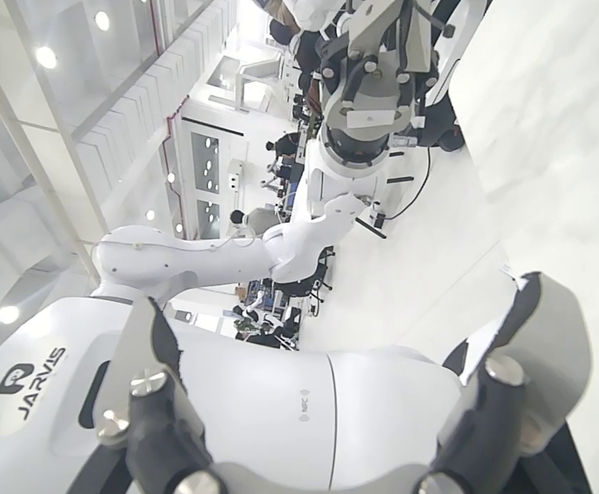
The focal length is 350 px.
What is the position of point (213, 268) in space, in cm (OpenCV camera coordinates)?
(-14.7, 4.2, 59.7)

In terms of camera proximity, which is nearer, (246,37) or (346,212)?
(346,212)

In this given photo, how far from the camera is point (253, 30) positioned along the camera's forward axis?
6785 millimetres

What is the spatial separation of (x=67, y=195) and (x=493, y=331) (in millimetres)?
5668

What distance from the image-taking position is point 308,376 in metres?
0.42

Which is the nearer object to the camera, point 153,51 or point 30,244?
point 30,244

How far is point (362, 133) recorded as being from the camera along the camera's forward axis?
0.30 meters

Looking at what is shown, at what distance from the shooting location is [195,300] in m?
5.50

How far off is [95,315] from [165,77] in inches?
251.19

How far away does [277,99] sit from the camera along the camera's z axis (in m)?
6.09

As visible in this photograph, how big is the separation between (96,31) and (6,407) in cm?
594.4

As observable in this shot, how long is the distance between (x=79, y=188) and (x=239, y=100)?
123.38 inches

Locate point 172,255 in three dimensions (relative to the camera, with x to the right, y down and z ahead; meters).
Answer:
(-0.206, 0.018, 0.563)

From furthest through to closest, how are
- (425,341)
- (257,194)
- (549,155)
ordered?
(257,194)
(425,341)
(549,155)

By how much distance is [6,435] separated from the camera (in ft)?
1.01

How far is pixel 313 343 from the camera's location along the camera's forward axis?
4281 millimetres

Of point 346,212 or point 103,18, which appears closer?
point 346,212

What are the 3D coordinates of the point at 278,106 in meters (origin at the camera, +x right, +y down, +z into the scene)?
(-0.295, -2.477, 6.149)

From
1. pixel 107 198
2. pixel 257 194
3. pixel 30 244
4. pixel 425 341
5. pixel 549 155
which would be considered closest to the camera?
pixel 549 155

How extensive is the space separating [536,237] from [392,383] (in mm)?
250

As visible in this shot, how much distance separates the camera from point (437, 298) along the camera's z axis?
1688 millimetres

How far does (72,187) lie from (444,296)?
5.12 meters

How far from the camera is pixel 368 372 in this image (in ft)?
1.37
